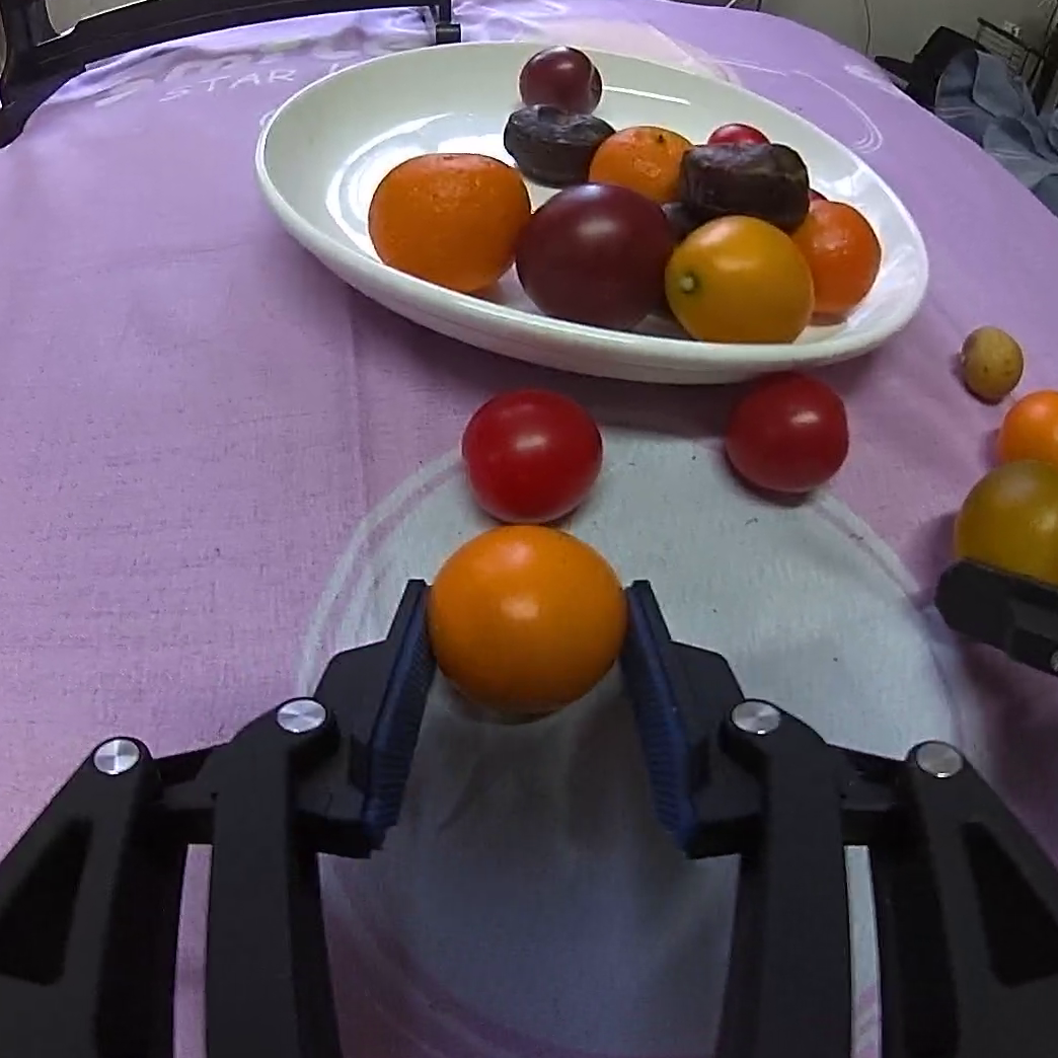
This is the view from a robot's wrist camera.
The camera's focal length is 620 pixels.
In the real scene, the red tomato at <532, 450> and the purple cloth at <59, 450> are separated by 134 mm, point to point.
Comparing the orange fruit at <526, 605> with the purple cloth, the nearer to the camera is the orange fruit.
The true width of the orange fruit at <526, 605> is 34 mm.
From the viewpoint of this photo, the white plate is 228 mm away.
